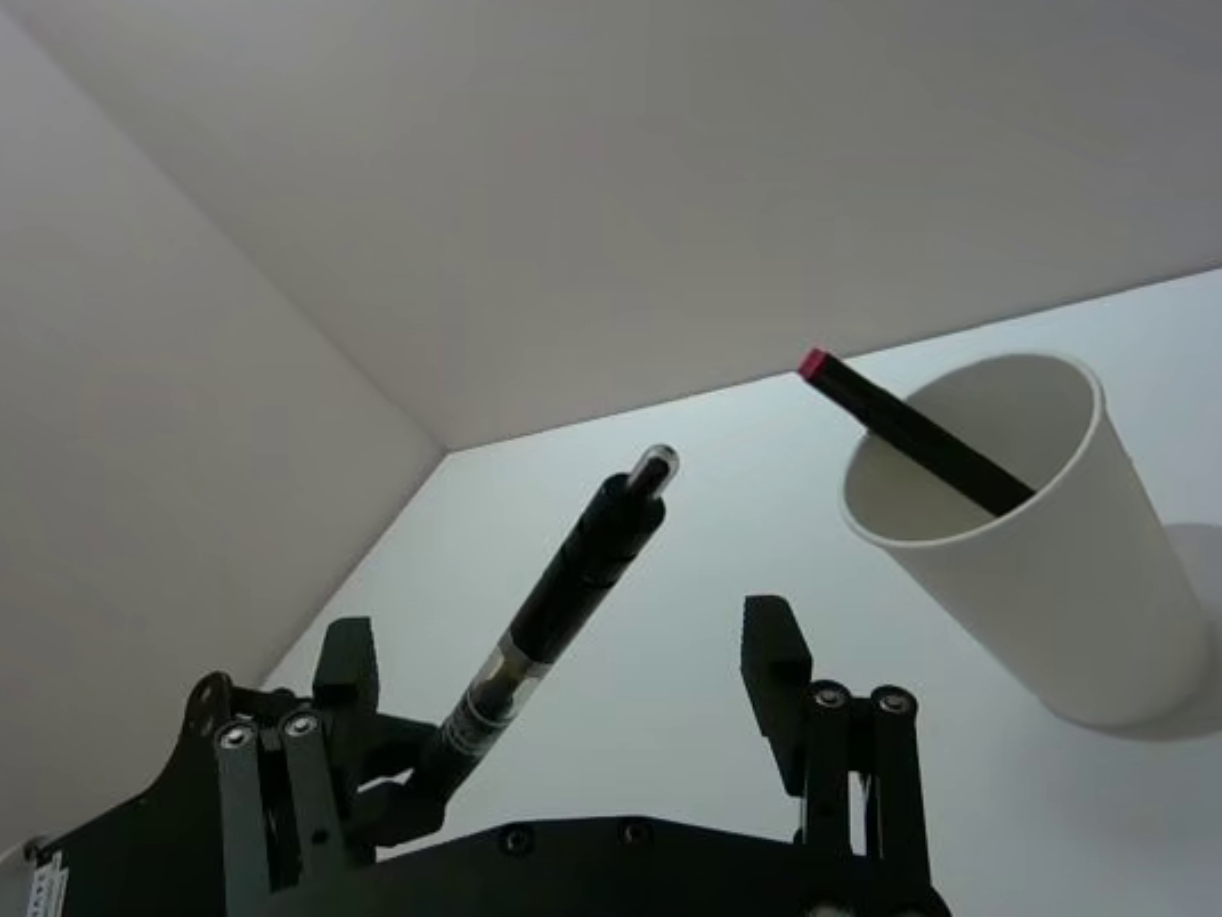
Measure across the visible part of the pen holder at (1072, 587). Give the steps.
Actual size ~ 7.6 cm
Edge pixels: (968, 631), (1127, 455)
Size in the image = sqrt((1127 - 968)**2 + (631 - 455)**2) = 237 px
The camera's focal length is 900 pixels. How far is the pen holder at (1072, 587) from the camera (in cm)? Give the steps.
Depth = focal length * actual size / size in the image = 900 * 7.6 / 237 = 28.9 cm
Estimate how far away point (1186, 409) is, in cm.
38.8
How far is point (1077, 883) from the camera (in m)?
0.290
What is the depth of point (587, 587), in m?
0.166
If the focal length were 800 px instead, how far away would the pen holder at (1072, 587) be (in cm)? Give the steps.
Depth = focal length * actual size / size in the image = 800 * 7.6 / 237 = 25.7 cm
